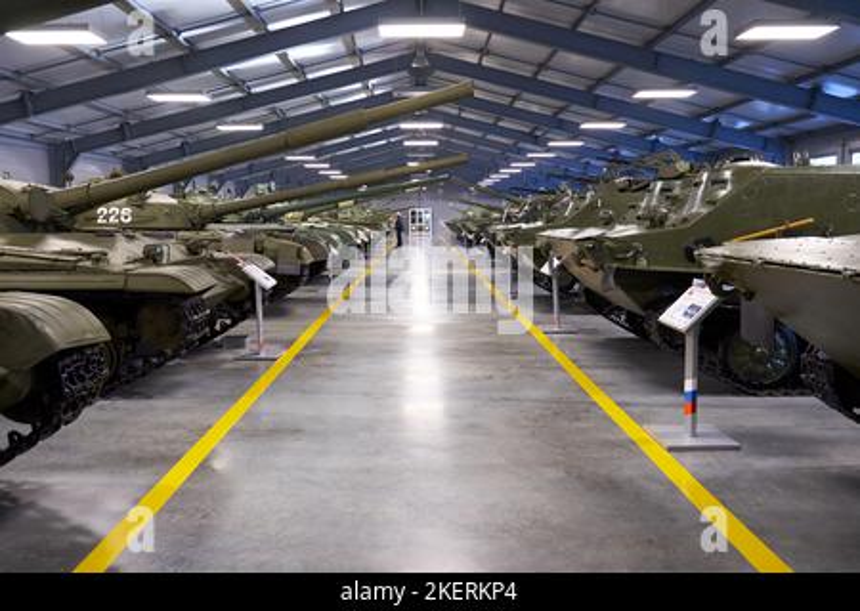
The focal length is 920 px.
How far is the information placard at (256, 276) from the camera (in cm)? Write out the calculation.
Endpoints: (240, 263), (273, 287)
Physical span ~ 44.0 cm
Span in the image = sqrt((273 - 240)**2 + (287 - 263)**2) = 41 px
Depth = focal length * physical span / span in the image = 920 * 44.0 / 41 = 987.3 cm
